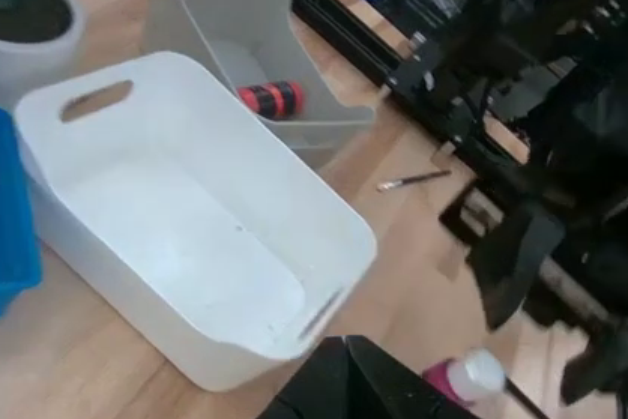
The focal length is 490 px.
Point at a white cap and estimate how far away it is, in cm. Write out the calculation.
Location: (474, 373)
Edge pixels: (452, 388), (500, 364)
Size in the image = √((500 - 452)² + (388 - 364)²) = 54 px
Physical size ≈ 3.3 cm
Depth = focal length · physical size / size in the image = 490 · 3.3 / 54 = 29.9 cm
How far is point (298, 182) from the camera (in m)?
0.336
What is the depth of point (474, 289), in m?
0.500
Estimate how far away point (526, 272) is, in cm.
26.2
